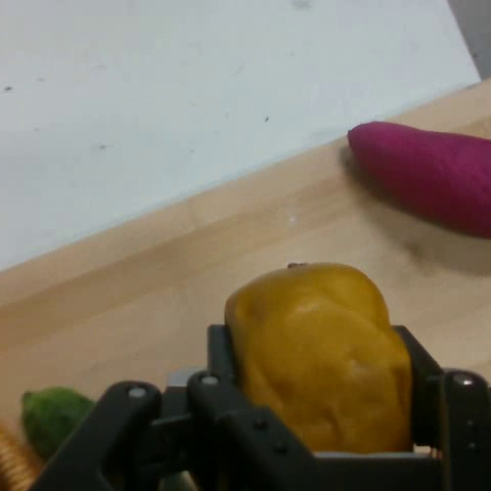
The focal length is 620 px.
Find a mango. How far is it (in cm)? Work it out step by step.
Pixel: (319, 353)
Endpoints: (238, 364), (408, 355)
Span in pixels = √((408 - 238)² + (364 - 355)²) = 170 px
Actual span ≈ 4.2 cm
Depth = focal length · actual span / span in pixels = 620 · 4.2 / 170 = 15.3 cm
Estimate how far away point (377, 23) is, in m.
0.385
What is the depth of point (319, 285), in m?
0.165
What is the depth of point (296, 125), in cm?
36.7
